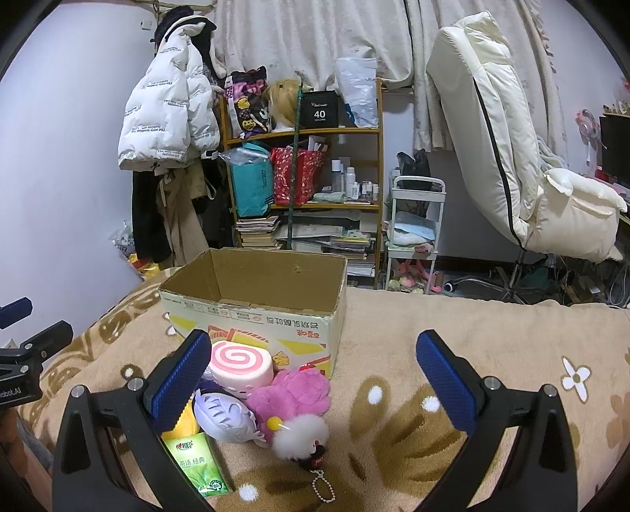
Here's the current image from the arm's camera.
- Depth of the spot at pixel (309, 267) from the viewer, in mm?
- 382 millimeters
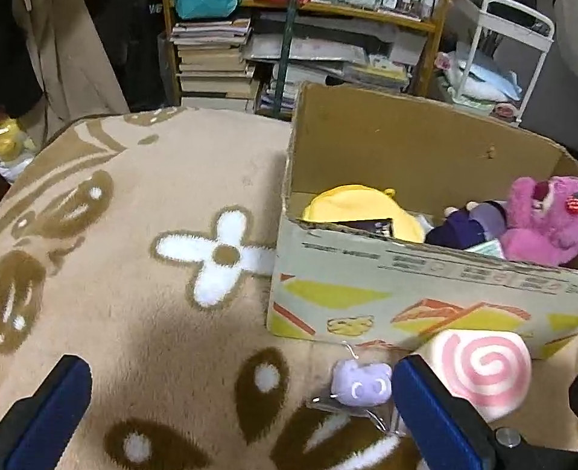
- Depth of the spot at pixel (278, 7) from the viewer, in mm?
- 770 millimeters
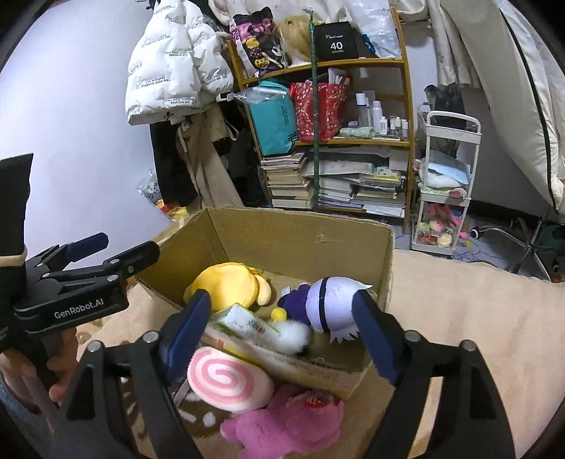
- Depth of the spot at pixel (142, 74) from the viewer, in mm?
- 501 millimeters
